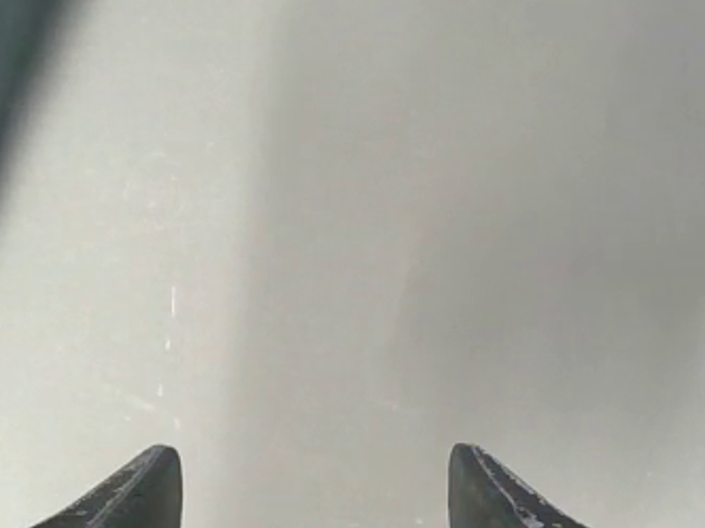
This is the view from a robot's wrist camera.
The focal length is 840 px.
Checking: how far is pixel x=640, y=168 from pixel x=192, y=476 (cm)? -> 14.7 cm
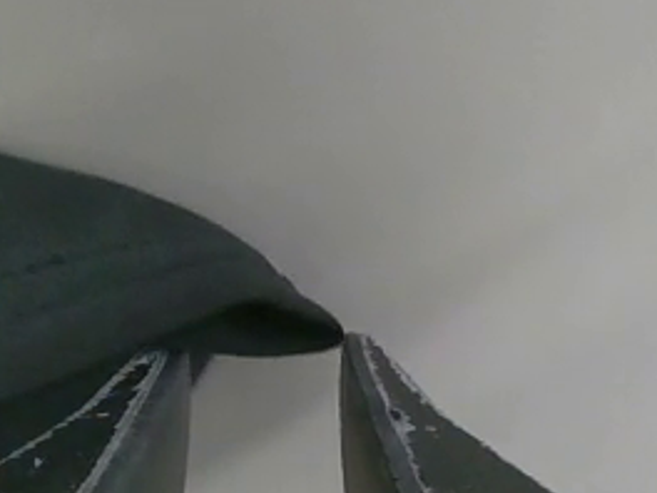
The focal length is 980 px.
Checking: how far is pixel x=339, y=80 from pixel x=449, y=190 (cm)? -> 3.2 cm
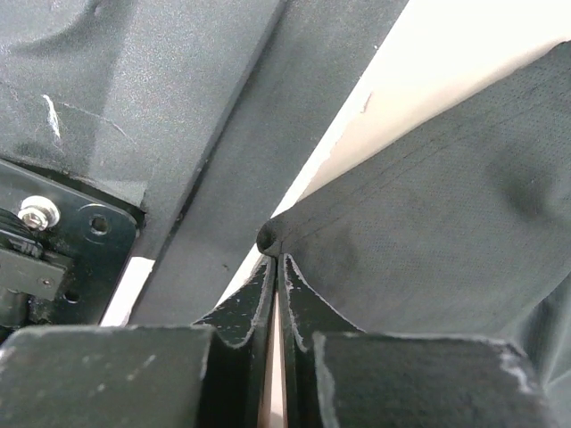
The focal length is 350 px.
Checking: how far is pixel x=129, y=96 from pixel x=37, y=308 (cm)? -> 10.6 cm
